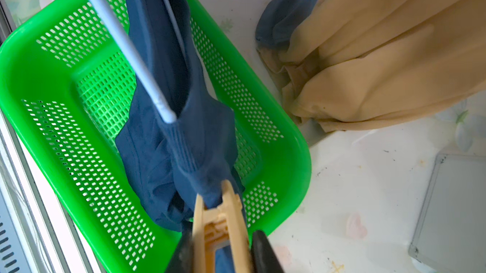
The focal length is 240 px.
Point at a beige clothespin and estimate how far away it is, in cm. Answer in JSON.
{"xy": [219, 229], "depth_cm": 9.3}
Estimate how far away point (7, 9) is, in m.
0.406
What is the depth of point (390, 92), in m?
0.305
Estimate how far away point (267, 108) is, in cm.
30.4
